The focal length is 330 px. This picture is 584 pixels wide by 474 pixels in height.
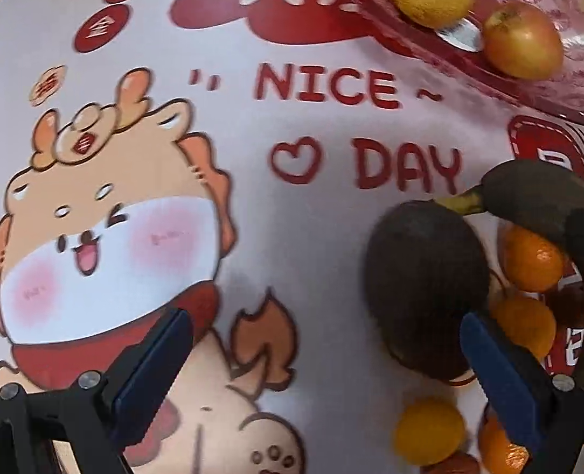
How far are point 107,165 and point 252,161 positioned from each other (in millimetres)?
89

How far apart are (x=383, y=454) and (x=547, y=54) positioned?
0.892 feet

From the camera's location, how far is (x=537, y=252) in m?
0.124

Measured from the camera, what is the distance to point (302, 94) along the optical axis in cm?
18.9

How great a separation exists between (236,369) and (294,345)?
0.031 m

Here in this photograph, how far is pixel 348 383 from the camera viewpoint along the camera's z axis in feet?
0.485

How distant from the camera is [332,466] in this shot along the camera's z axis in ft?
0.446

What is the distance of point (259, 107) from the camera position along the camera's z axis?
0.185 m

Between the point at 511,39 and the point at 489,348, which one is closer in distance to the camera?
the point at 489,348

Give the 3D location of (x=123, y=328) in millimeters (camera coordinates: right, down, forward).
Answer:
(-87, 48, 150)

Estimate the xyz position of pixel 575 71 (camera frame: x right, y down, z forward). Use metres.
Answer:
(0.226, -0.132, 0.167)

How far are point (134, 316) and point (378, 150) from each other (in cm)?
16.1

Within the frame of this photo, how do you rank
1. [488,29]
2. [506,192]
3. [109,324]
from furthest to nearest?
[488,29]
[109,324]
[506,192]

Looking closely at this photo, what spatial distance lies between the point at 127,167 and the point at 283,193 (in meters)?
0.094

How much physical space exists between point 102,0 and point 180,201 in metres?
0.248

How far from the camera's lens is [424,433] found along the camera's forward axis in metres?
0.119

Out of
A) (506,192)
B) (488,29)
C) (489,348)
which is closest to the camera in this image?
(489,348)

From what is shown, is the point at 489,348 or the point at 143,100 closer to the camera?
the point at 489,348

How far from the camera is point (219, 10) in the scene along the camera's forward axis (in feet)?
0.690

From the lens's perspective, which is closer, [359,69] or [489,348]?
[489,348]

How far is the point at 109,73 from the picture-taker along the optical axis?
192 mm

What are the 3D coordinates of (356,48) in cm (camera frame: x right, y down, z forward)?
(4.4, -13.3, 20.3)

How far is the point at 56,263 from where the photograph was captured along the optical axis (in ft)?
0.514
